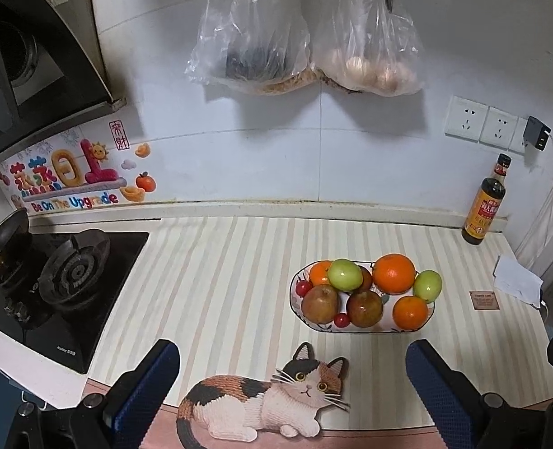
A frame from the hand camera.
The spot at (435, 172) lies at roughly 54.9 cm from the camera.
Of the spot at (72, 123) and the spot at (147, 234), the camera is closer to the spot at (72, 123).
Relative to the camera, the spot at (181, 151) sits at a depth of 60.3 cm.
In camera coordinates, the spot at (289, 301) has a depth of 50.8 cm.
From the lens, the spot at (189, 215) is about 71.6 cm away.
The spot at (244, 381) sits 39.5 cm from the camera.
